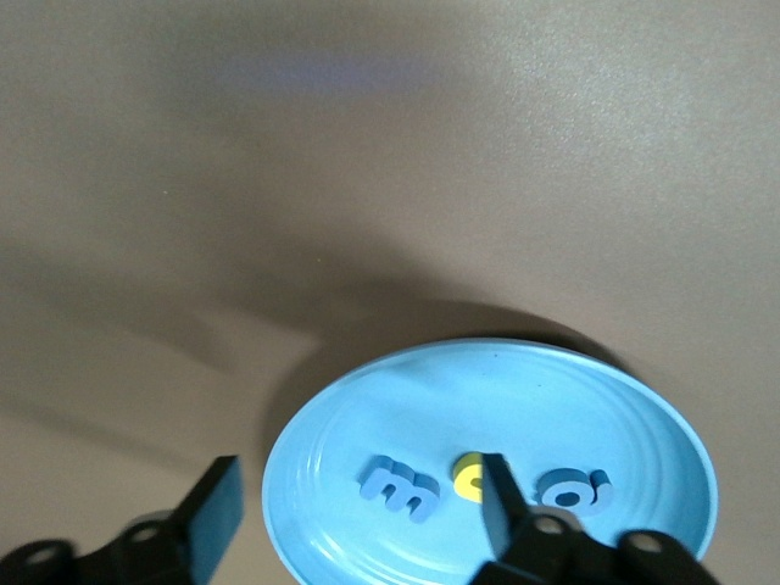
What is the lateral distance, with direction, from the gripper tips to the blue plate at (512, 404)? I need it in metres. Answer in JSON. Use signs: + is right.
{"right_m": 0.063}
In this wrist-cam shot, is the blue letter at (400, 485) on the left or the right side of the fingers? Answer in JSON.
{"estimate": "right"}
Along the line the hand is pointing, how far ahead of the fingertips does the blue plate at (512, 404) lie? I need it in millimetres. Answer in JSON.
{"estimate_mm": 39}
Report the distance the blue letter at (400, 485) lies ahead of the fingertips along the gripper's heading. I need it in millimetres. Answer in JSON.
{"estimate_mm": 54}
